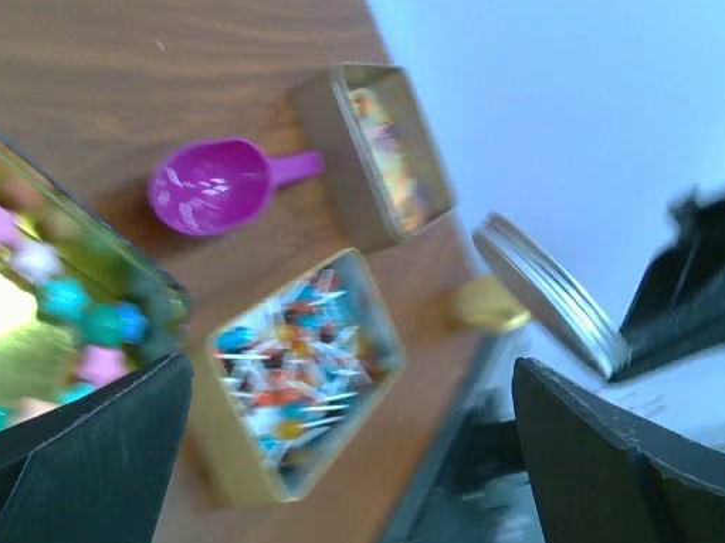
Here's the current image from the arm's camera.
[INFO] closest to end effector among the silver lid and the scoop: the silver lid
